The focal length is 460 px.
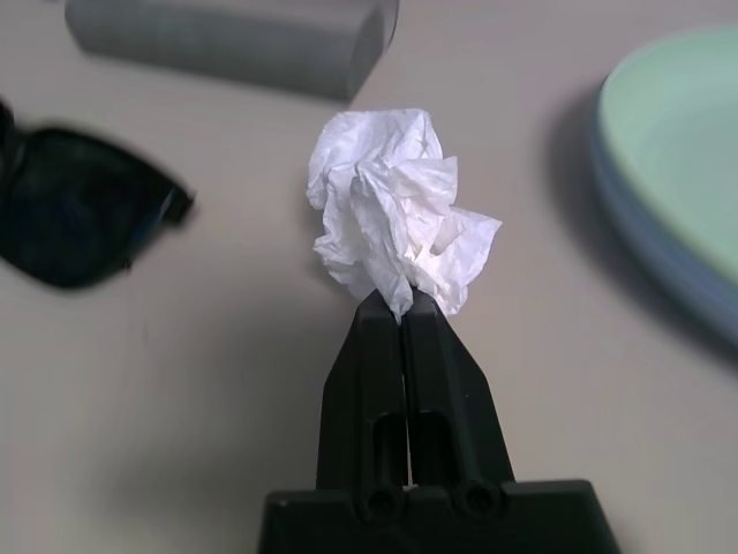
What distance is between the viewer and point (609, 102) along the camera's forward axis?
0.173m

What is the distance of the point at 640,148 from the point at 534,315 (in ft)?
0.330

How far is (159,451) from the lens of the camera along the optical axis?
11.9cm

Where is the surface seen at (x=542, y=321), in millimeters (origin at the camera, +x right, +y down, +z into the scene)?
(57, 14, 145)

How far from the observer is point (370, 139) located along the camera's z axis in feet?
0.422

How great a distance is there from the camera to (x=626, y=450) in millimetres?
120

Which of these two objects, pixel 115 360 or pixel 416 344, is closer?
pixel 416 344

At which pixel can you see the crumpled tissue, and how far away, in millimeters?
(394,208), 114 millimeters

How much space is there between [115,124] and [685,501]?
0.837 feet

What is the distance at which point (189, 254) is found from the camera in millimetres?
162

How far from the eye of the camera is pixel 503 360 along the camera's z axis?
136mm

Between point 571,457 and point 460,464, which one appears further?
point 571,457

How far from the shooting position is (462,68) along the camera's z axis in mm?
245

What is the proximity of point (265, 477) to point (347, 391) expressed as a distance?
44mm

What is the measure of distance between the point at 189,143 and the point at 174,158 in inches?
0.45

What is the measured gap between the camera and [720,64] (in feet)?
0.677

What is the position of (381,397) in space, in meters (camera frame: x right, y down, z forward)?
(0.003, 0.023, 0.085)

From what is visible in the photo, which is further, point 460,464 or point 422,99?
point 422,99
